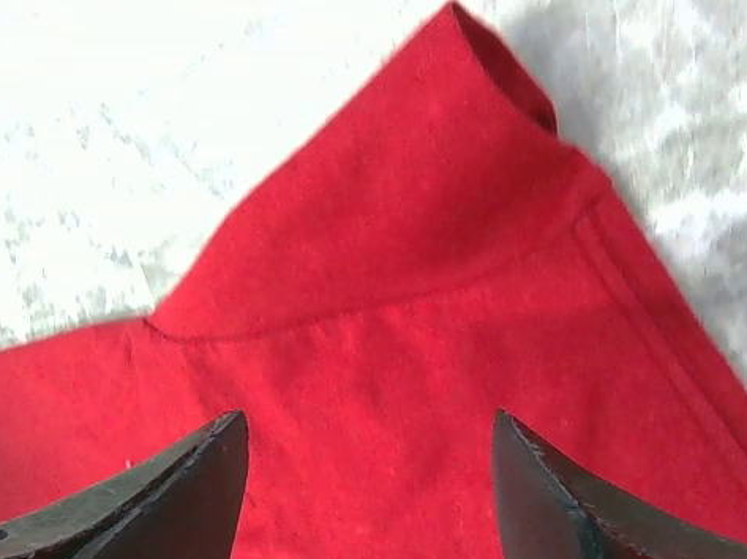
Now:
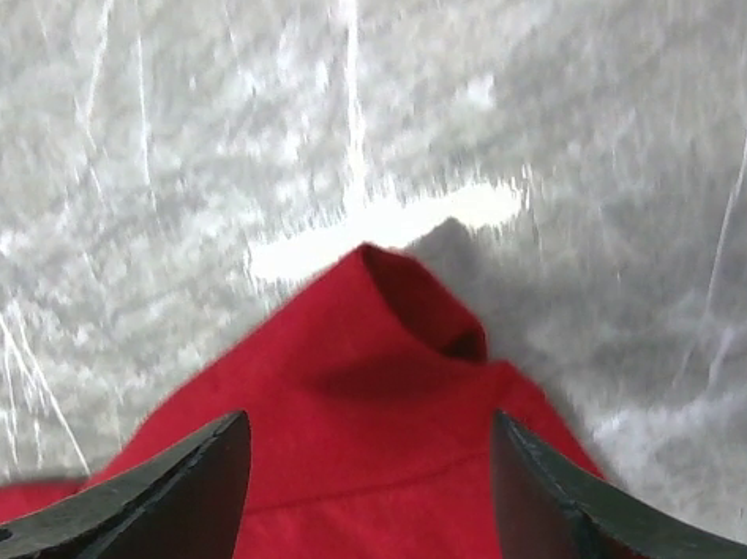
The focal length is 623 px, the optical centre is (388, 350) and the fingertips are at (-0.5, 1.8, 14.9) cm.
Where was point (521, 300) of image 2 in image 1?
[595, 87]
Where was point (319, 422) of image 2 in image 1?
[386, 218]
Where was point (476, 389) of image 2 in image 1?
[543, 177]
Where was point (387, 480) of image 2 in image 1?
[450, 280]
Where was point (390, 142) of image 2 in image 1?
out of view
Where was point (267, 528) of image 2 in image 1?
[328, 335]
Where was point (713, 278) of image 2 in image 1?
out of view
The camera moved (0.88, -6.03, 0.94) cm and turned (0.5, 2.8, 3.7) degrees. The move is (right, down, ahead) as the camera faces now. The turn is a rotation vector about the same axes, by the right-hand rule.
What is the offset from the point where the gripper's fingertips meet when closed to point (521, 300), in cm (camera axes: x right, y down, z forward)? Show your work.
Same point in image 1: (595, 87)
Lens distortion: small
Corrected for the turn = (595, 87) rotated by (-0.5, -2.8, -3.7) degrees = (544, 85)
Shift in y = 85 - 300 = -215 px
Pixels from centre = 85 - 350 = -265 px
Depth = (focal length * move down - pixels from centre * move ahead) / shift = (623 * (-6.03) - (-265) * 0.94) / (-215) = (-3756.69 - (-249.1)) / (-215) = -3507.59 / (-215) = 16.3 cm
Right of the camera = (x - centre x) * depth / focal length = (521 - 388) * 16.3 / 623 = 3.5 cm
Down from the camera = (y - centre y) * depth / focal length = (300 - 350) * 16.3 / 623 = -1.3 cm
From the fingertips = (right, down, depth) - fingertips = (3.5, -1.3, 16.3) - (-0.5, 1.8, 14.9) = (4.0, -3.1, 1.4) cm
Would closing now pinch that exact spot? no
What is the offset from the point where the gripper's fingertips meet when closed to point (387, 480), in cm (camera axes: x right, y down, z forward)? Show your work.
Same point in image 1: (450, 280)
Lens distortion: small
Corrected for the turn = (450, 280) rotated by (-0.5, -2.8, -3.7) degrees = (415, 283)
Shift in y = 283 - 480 = -197 px
Pixels from centre = 283 - 350 = -67 px
Depth = (focal length * move down - pixels from centre * move ahead) / shift = (623 * (-6.03) - (-67) * 0.94) / (-197) = (-3756.69 - (-62.98)) / (-197) = -3693.71 / (-197) = 18.7 cm
Right of the camera = (x - centre x) * depth / focal length = (387 - 388) * 18.7 / 623 = 0.0 cm
Down from the camera = (y - centre y) * depth / focal length = (480 - 350) * 18.7 / 623 = 3.9 cm
From the fingertips = (right, down, depth) - fingertips = (0.0, 3.9, 18.7) - (-0.5, 1.8, 14.9) = (0.5, 2.1, 3.8) cm
Would closing now pinch that exact spot? no
